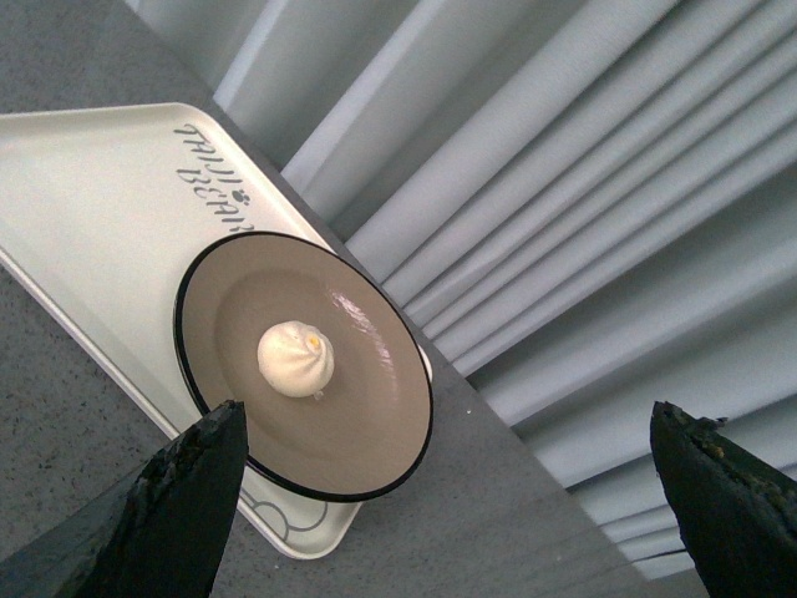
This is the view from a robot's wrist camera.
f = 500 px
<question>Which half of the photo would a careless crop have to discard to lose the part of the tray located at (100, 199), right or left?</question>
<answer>left</answer>
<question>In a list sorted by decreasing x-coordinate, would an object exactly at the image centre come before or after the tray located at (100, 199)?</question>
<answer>before</answer>
